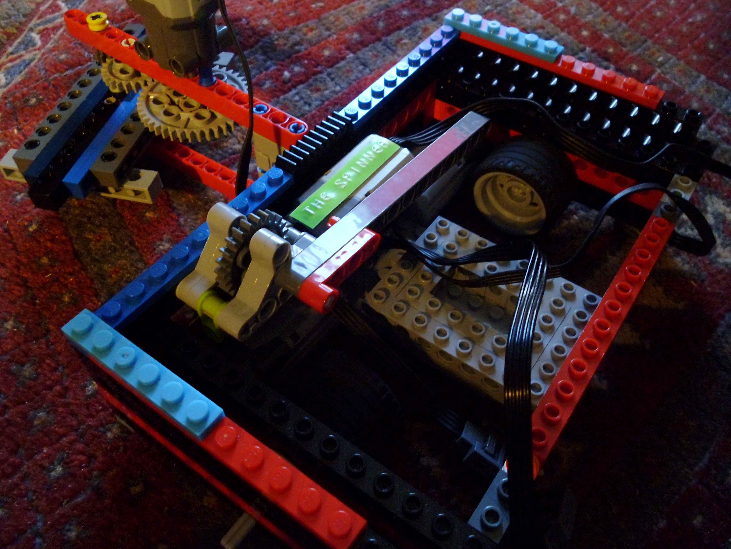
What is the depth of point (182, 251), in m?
0.167
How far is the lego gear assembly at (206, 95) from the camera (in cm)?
22.1
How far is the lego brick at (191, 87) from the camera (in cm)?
22.1
